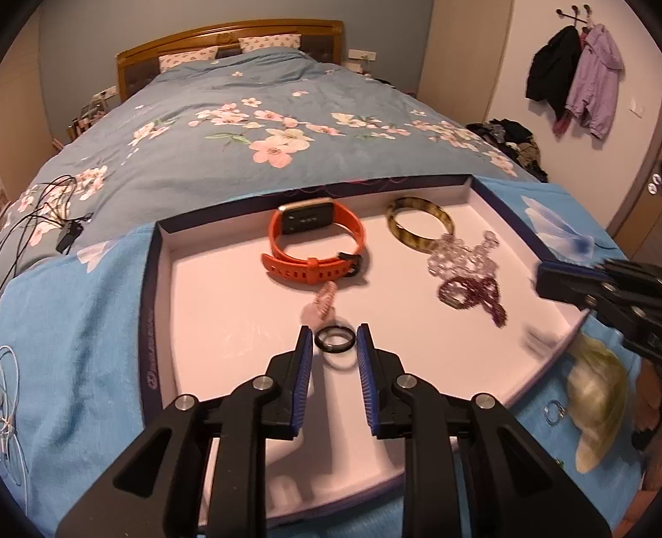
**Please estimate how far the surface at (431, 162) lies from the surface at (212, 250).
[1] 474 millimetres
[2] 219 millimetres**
[1]

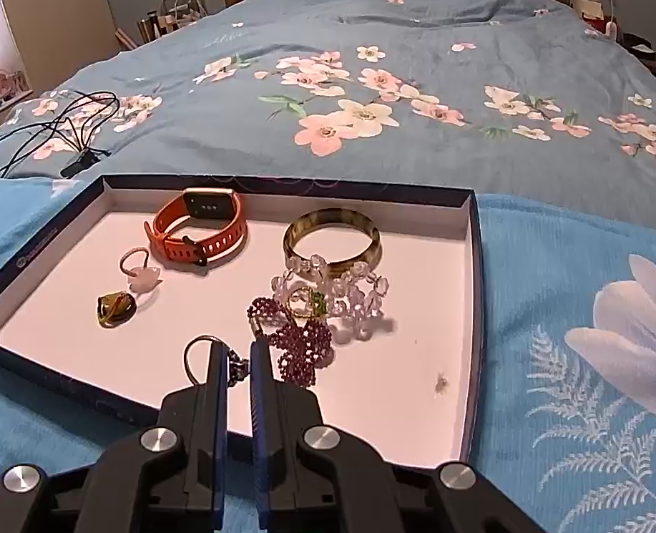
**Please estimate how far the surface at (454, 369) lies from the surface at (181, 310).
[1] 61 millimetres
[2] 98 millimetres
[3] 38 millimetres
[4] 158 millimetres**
[4]

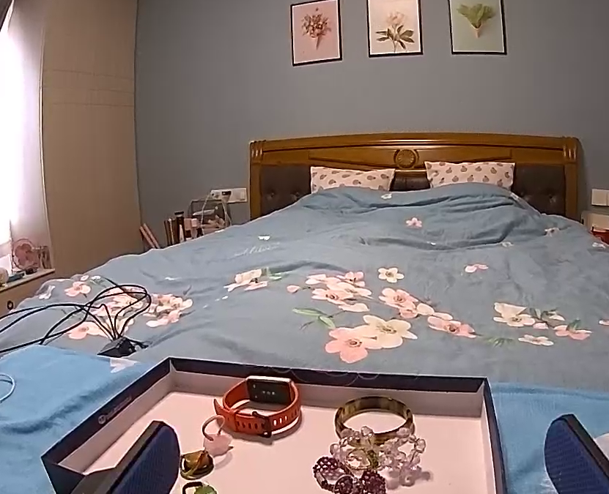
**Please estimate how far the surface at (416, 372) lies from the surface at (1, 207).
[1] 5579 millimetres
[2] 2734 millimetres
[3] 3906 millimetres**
[2]

